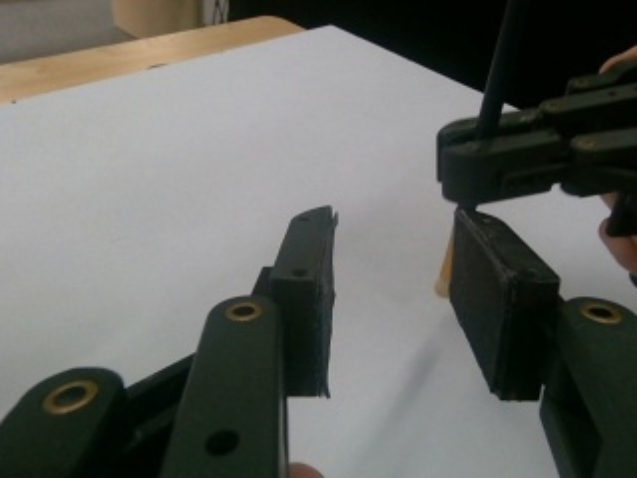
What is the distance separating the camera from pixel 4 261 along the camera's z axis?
227 mm

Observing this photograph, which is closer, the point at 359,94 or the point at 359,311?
the point at 359,311

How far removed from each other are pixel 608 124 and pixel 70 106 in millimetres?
353

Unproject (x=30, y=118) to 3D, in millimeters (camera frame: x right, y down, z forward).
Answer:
(-203, -85, 319)

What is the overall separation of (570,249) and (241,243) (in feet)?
0.786

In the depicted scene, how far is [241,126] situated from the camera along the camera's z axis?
35.9 centimetres

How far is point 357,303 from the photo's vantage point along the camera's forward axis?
0.799ft

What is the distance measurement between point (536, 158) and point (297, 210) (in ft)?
0.578

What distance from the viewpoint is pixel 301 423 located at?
0.623 ft

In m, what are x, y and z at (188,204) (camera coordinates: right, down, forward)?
(-0.082, -0.022, 0.281)

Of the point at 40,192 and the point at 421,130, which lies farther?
the point at 421,130

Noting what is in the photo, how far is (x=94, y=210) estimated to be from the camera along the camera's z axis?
0.867 feet

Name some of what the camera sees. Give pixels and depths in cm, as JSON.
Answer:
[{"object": "stick", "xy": [498, 68], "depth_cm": 14.3}]

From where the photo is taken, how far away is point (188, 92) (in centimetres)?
38.5

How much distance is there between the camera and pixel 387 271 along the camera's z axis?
266mm

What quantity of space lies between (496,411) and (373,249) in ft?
0.387

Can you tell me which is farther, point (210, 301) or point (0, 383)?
point (210, 301)

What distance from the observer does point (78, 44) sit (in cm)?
189.6
